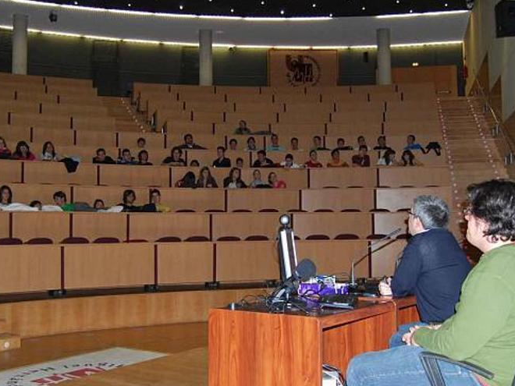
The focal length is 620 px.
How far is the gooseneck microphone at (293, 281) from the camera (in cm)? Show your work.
Opposite edges: (272, 299), (314, 262)
Real span across the line of sight: about 24.3 cm
Span in the image = sqrt((314 - 272)^2 + (299 - 262)^2) = 56 px
Distance = focal length * real span / span in the image = 620 * 24.3 / 56 = 269.0 cm
